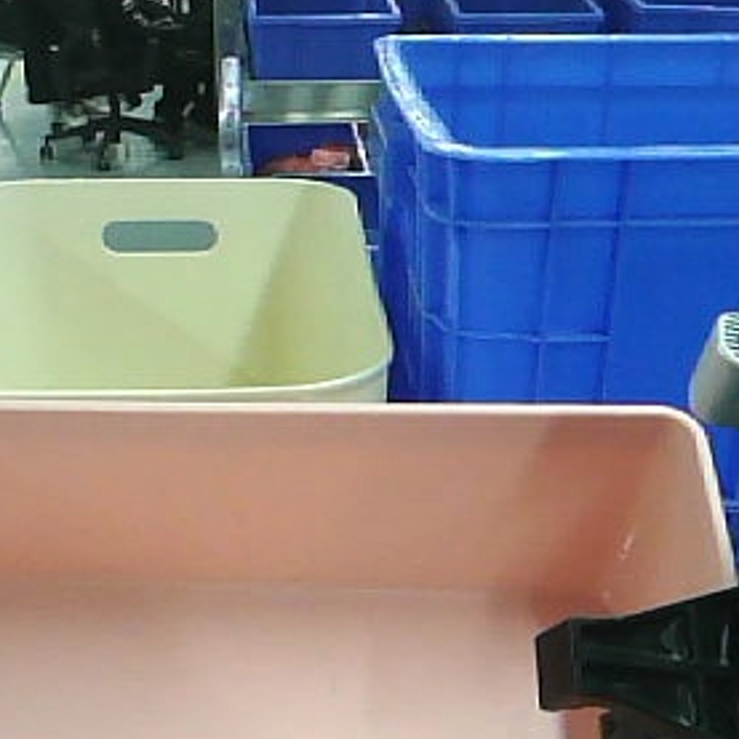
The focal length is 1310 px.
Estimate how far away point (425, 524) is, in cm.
47.7
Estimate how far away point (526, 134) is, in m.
0.820
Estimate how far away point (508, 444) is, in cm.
44.2
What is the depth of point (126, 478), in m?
0.457
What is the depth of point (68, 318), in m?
0.885
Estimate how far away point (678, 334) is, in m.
0.562
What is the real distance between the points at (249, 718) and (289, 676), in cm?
2.3
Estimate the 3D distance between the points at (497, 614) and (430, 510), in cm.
5.6
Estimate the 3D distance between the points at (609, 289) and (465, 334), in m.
0.063
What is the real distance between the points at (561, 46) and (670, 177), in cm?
30.3
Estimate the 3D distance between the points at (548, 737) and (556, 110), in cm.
48.3
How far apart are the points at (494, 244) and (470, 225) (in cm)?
1.3
